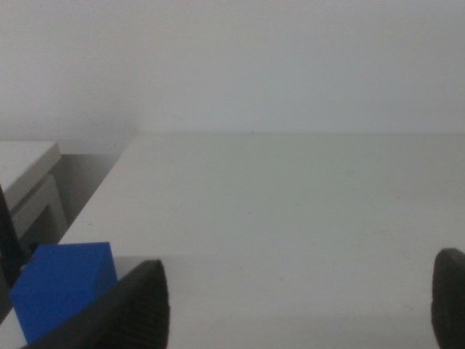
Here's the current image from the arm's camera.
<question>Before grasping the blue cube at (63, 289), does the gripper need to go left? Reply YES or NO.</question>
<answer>YES</answer>
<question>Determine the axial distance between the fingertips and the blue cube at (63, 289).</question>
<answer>Around 0.145 meters forward.</answer>
